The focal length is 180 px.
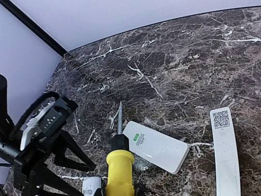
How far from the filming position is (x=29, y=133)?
19.7 cm

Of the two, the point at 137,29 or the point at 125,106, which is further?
the point at 137,29

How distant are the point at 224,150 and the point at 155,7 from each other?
18.32 inches

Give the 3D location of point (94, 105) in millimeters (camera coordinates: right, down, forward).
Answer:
(-100, 22, 474)

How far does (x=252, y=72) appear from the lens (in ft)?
0.923

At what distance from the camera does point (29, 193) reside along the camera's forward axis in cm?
17.6

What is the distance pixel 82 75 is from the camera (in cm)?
60.3

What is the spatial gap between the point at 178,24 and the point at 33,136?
46.1 cm

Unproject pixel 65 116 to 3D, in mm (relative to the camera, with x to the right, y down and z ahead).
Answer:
(-75, 21, 192)

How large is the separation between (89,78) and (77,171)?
0.986ft

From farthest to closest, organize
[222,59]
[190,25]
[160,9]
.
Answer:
1. [160,9]
2. [190,25]
3. [222,59]

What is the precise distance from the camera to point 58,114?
18.9 cm

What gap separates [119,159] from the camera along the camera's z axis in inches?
4.20

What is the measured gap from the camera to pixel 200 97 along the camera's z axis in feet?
1.048

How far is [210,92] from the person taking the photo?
0.313 m

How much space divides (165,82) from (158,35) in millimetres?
180

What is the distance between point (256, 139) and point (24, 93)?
827 millimetres

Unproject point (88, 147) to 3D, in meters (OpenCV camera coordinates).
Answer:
(-0.101, 0.118, 0.404)

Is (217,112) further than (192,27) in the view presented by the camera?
No

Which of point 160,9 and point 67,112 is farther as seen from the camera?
point 160,9

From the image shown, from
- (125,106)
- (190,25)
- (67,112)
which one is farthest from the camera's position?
(190,25)

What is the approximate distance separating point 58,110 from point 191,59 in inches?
12.12

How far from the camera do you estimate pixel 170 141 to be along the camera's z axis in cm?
28.9
